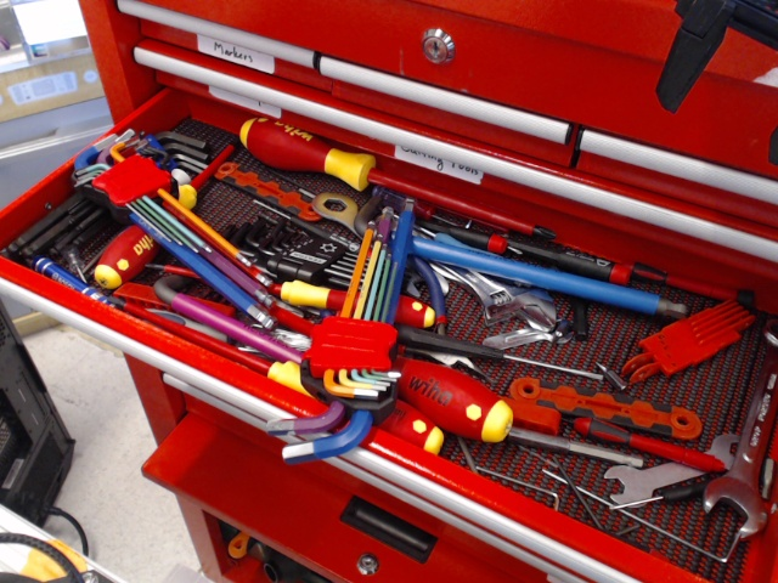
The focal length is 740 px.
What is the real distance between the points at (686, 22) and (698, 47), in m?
0.011
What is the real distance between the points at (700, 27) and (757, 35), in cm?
2.3
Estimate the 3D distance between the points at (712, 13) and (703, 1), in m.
0.006
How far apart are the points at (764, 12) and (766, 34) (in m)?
0.008
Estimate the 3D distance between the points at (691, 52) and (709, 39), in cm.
0.8
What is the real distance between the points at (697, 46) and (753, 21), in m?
0.022
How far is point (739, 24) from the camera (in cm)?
28.8
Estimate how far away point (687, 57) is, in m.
0.295
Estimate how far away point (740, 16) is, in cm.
28.6
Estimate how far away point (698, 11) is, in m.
0.283
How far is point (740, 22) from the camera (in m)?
0.288
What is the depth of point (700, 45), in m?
0.290
